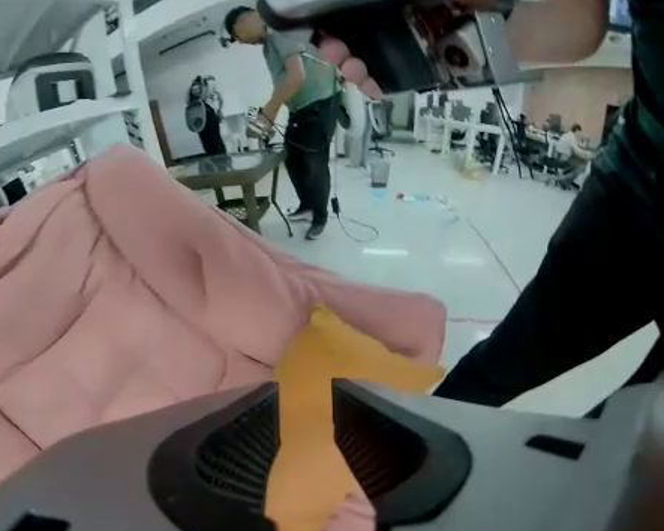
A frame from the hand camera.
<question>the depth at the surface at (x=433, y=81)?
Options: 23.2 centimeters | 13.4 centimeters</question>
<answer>13.4 centimeters</answer>
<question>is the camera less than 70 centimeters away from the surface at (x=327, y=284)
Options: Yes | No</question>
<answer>Yes</answer>
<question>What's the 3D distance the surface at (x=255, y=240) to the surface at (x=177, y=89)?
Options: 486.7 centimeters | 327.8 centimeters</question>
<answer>486.7 centimeters</answer>
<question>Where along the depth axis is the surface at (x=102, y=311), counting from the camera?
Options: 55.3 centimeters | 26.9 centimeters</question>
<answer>26.9 centimeters</answer>
